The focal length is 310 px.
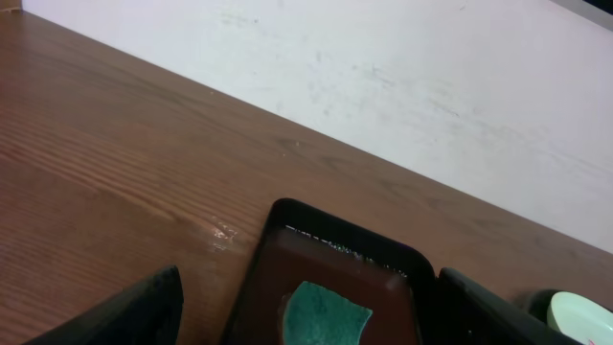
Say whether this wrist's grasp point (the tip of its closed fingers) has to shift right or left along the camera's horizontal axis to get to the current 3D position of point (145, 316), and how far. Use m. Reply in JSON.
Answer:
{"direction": "left", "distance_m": 0.039}

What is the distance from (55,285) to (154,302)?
0.206 metres

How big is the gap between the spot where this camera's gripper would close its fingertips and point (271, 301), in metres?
0.198

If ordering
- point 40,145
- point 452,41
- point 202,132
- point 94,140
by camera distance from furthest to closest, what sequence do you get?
point 452,41 > point 202,132 > point 94,140 > point 40,145

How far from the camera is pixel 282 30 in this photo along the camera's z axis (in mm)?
510

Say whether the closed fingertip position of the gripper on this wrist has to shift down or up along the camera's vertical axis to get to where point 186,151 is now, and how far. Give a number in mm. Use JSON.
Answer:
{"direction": "up", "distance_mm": 61}

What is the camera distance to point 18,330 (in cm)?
19.4

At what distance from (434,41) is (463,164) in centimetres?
25.2

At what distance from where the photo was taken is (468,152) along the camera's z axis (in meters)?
0.608

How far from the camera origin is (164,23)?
51.6 centimetres

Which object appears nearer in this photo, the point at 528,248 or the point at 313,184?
the point at 313,184

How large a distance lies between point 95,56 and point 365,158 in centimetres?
49.6

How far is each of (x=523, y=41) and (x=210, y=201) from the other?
544 millimetres

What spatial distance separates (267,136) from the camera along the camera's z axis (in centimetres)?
51.4

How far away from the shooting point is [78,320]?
61 mm

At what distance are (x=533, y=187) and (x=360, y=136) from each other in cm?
38.4

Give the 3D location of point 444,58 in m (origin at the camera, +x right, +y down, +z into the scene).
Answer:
(0.229, -0.191, 0.520)

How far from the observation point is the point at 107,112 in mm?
403

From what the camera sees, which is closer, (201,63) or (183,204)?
(183,204)

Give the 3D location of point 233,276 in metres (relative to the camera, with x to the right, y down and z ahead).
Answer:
(-0.069, 0.094, 0.283)

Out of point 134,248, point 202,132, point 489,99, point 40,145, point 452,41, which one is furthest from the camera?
point 489,99

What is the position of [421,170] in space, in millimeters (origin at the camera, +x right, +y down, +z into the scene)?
(231, -6, 634)

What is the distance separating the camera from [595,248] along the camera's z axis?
69.3cm

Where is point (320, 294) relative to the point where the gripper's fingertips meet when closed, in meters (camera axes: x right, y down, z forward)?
(0.011, 0.070, 0.169)

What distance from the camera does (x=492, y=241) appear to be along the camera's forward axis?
1.731 ft

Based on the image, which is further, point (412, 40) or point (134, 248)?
point (412, 40)

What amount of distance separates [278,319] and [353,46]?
17.05 inches
